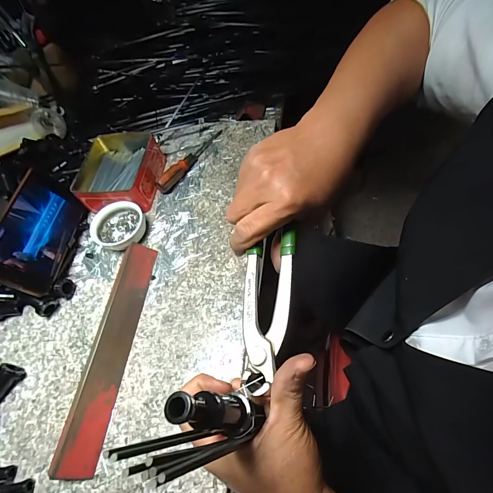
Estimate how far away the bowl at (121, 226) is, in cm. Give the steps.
Edge pixels: (89, 227), (146, 227)
Real span parallel to the image plane ≈ 7.9 cm
Apparent span = 146 - 89 = 57 px
Focal length ≈ 300 px
Depth = focal length × real span / apparent span = 300 × 7.9 / 57 = 41.6 cm
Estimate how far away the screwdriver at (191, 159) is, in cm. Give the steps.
Edge pixels: (220, 129), (162, 193)
Real span parallel to the image plane ≈ 13.6 cm
Apparent span = √((220 - 162)² + (193 - 129)²) = 86 px
Depth = focal length × real span / apparent span = 300 × 13.6 / 86 = 47.4 cm
